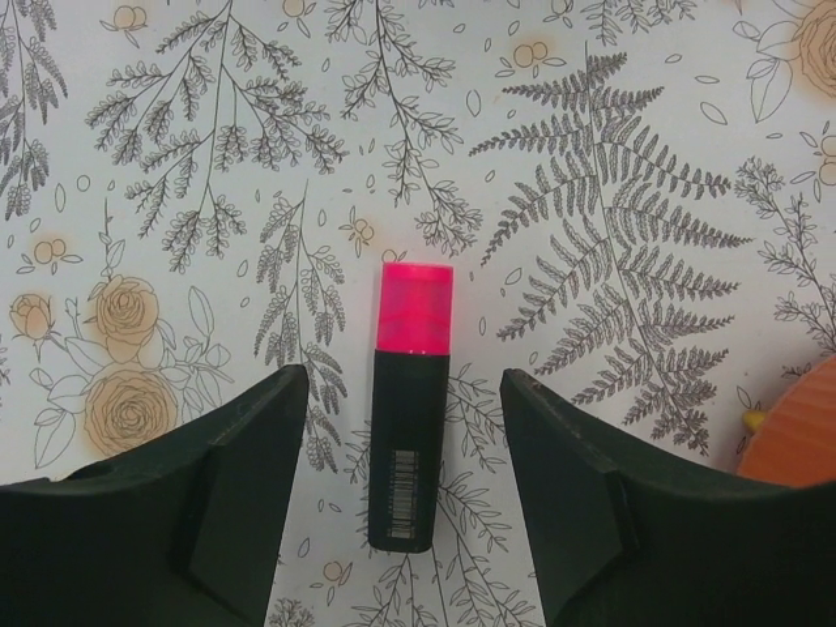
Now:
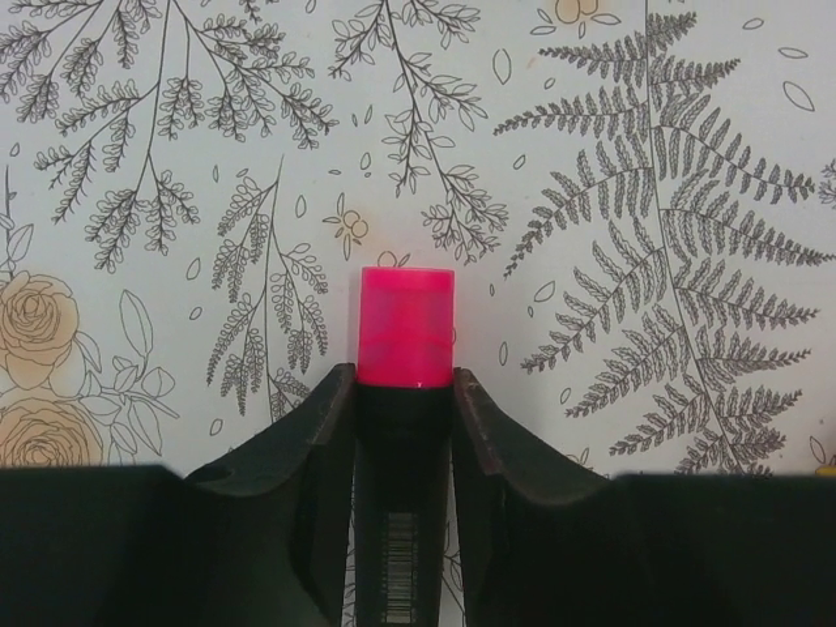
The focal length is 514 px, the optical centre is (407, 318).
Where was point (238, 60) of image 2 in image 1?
[272, 110]
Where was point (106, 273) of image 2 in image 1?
[178, 274]
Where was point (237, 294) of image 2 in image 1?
[275, 286]
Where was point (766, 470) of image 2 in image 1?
[701, 415]
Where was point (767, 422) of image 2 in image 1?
[700, 376]
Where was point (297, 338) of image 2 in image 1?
[322, 319]
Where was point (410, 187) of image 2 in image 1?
[405, 199]
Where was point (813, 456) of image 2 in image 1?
[740, 402]
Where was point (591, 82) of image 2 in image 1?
[544, 111]
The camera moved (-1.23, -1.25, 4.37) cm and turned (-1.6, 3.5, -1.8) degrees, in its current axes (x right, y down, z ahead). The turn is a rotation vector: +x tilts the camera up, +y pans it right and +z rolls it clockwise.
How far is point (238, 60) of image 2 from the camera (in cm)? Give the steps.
In image 1: (272, 110)
Lens distortion: small
Without the rotation = (272, 110) rotated by (1.6, -3.5, 1.8) degrees = (243, 84)
Disparity in y = 84 - 60 = 24 px
Pixels from centre = 84 - 318 = -234 px
Depth = (focal length * move down - pixels from centre * move ahead) / disparity = (514 * (-1.25) - (-234) * 4.37) / 24 = (-642.5 - (-1022.58)) / 24 = 380.08 / 24 = 15.8 cm
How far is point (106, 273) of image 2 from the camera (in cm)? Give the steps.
In image 1: (178, 274)
Lens distortion: small
Without the rotation = (178, 274) rotated by (1.6, -3.5, 1.8) degrees = (140, 250)
Disparity in x = 140 - 106 = 34 px
Pixels from centre = 140 - 407 = -267 px
Depth = (focal length * move right - pixels from centre * move ahead) / disparity = (514 * (-1.23) - (-267) * 4.37) / 34 = (-632.22 - (-1166.79)) / 34 = 534.57 / 34 = 15.7 cm
